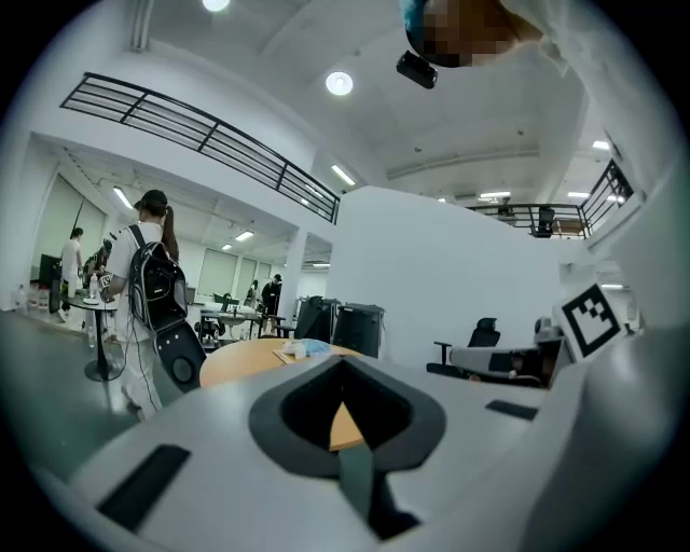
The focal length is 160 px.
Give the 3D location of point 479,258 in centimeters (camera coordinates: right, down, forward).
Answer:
(179.4, -24.1, 181.4)

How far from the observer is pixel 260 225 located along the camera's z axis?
340.8 centimetres

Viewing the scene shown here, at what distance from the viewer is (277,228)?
3.492 m

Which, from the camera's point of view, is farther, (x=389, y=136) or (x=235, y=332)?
(x=389, y=136)

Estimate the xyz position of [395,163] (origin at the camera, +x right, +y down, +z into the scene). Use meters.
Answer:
(1.765, -4.003, 4.951)

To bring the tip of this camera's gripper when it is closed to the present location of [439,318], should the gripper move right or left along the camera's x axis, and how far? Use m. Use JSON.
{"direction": "right", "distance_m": 1.259}

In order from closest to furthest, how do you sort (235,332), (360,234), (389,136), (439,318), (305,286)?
(439,318) → (235,332) → (360,234) → (389,136) → (305,286)

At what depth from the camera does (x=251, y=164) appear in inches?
86.61

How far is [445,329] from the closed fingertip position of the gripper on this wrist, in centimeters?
231.7

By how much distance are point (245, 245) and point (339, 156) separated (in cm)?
374.9

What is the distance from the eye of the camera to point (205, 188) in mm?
1655

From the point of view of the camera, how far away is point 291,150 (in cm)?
284.3

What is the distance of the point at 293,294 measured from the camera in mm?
2823

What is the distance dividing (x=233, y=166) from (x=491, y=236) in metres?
3.928

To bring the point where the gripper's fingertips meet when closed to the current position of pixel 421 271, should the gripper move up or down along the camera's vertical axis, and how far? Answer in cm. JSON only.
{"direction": "up", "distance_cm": 12.7}

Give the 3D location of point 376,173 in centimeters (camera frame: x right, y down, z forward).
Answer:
(110.0, -360.5, 506.6)

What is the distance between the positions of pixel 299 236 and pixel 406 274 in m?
1.972

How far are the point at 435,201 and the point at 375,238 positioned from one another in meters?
1.196

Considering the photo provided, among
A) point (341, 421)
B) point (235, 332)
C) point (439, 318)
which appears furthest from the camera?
point (235, 332)

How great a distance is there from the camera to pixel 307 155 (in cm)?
318.5

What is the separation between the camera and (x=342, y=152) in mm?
3809

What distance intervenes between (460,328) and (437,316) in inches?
13.73

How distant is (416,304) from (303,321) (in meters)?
1.578

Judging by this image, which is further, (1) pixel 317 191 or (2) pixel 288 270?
(1) pixel 317 191

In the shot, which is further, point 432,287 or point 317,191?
point 317,191

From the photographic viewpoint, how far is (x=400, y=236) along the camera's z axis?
8.441 feet

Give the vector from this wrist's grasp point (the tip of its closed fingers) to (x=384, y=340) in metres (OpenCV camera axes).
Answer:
(0.579, 0.911, 2.203)
